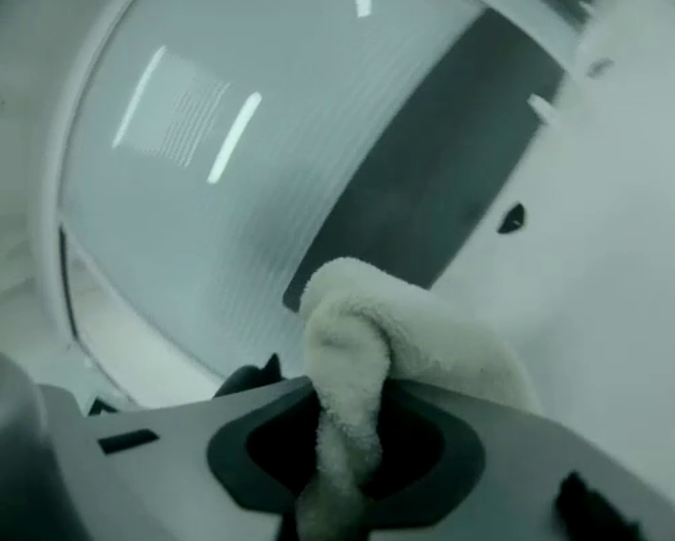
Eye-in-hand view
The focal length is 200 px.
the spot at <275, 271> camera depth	0.47 meters
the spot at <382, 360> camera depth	0.09 meters
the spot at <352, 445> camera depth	0.08 meters
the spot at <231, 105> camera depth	0.37 meters
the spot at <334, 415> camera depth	0.08 meters
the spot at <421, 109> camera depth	0.30 meters
